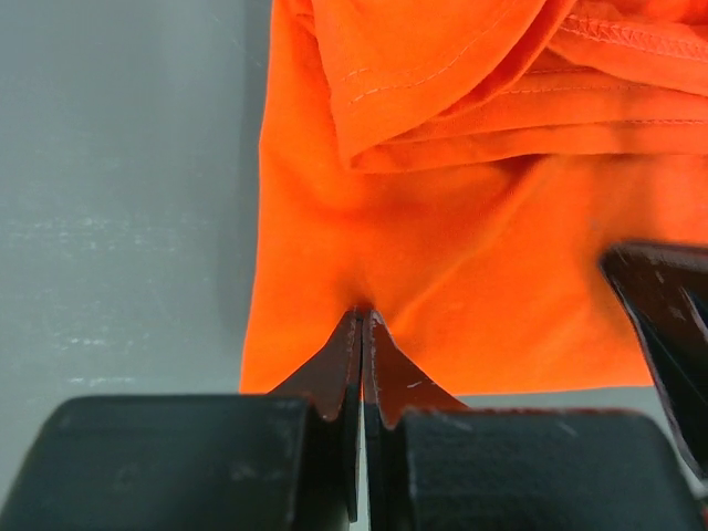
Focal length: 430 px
Input: Let me know whether the spot at pixel 85,298 is farther from the camera than 24 centimetres. Answer yes or no.
Output: No.
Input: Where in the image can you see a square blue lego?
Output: Square blue lego not visible.
Input: Locate the orange t-shirt with one point.
Output: 487,254
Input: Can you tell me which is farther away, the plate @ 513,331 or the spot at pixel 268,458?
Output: No plate in this image.
